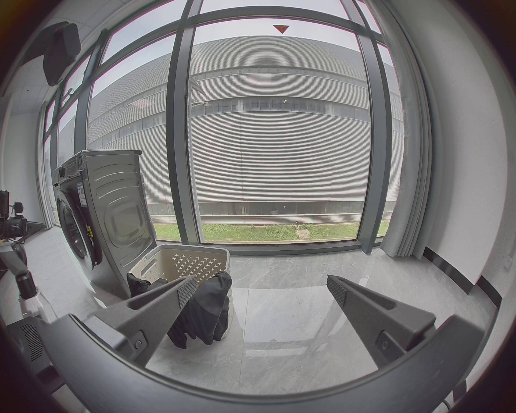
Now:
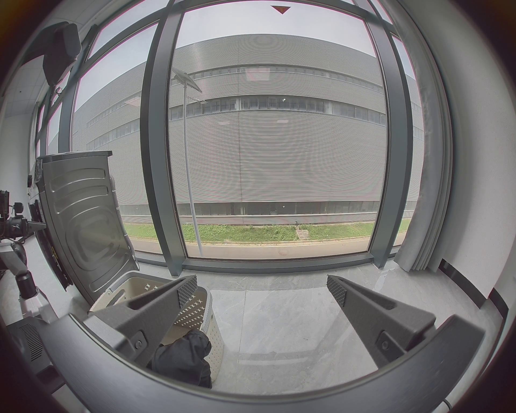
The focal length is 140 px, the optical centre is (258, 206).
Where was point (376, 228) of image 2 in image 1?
[363, 219]
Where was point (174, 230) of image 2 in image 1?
[190, 218]
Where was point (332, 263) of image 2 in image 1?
[323, 248]
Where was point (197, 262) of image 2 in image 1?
[209, 246]
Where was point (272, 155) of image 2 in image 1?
[272, 157]
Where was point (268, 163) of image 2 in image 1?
[269, 164]
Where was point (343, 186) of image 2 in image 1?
[331, 182]
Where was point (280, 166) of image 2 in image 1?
[279, 166]
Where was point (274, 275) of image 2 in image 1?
[274, 257]
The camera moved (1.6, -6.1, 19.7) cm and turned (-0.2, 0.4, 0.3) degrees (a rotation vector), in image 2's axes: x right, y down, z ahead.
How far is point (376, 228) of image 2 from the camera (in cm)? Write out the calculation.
Match in image 1: (363, 219)
Lens distortion: too large to triangulate
Estimated depth ~ 84.5 cm
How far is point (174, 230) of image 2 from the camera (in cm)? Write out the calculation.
Match in image 1: (190, 218)
Lens distortion: too large to triangulate
Estimated depth ~ 81.0 cm
